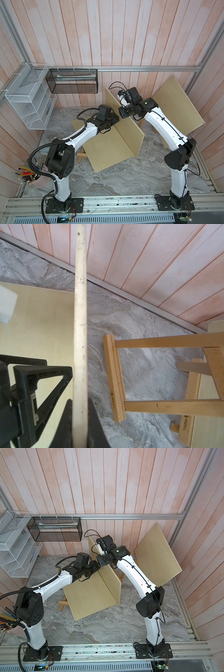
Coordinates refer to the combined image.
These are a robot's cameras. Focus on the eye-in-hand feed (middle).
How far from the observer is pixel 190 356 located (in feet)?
1.491

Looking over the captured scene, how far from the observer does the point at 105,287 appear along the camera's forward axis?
0.441 meters

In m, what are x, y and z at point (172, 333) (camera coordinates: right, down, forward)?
(0.182, -0.008, 0.460)

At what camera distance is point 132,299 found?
46.5 cm

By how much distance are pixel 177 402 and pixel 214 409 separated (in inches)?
1.72

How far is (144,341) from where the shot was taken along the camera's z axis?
0.933 ft

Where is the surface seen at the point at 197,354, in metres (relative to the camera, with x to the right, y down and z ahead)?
(0.250, 0.053, 0.463)

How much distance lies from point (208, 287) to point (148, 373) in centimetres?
25.6

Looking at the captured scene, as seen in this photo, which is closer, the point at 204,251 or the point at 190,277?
the point at 204,251

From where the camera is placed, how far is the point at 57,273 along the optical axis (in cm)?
40.6

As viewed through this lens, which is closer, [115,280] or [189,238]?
[189,238]

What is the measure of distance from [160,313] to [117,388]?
292 millimetres

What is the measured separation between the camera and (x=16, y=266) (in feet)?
1.215

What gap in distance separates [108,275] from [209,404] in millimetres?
400

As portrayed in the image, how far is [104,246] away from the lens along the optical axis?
36.9 centimetres

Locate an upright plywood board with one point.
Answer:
(79, 311)

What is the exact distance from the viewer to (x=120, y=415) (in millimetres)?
299

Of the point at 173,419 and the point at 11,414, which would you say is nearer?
the point at 11,414
